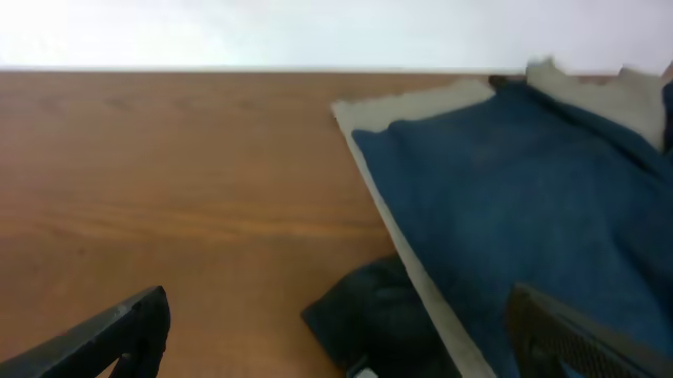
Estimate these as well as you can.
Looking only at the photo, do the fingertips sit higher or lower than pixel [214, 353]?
Higher.
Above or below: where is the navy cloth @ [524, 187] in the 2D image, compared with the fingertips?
Above.
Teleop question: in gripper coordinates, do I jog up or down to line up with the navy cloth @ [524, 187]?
Down.
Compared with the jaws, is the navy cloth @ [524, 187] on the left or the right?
Right.
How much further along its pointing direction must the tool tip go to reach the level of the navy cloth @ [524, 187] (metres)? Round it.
~0.24 m.
